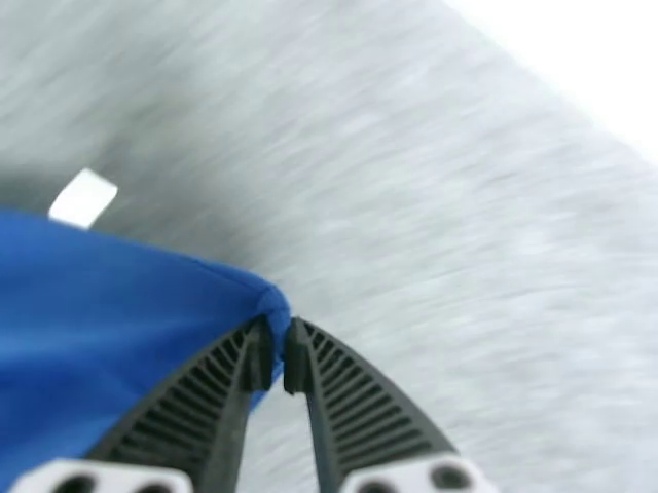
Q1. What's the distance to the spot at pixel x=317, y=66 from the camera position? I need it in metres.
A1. 0.209 m

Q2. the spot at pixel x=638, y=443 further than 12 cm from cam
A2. yes

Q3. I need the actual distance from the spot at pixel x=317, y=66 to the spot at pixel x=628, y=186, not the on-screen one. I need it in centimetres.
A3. 16.3 cm

